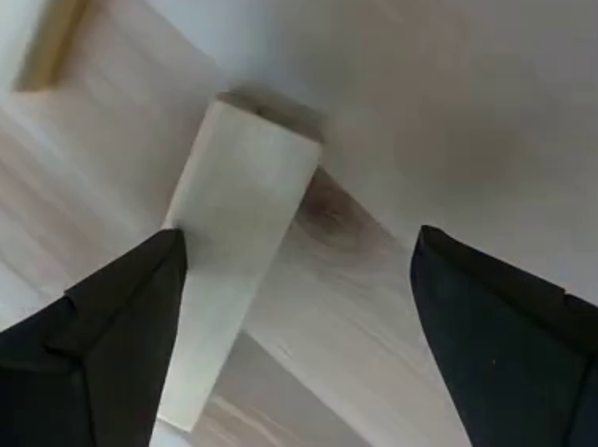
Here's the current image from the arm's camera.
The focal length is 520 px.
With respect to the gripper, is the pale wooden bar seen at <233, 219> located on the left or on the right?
To line up with the pale wooden bar seen at <233, 219>, the gripper must shift left.
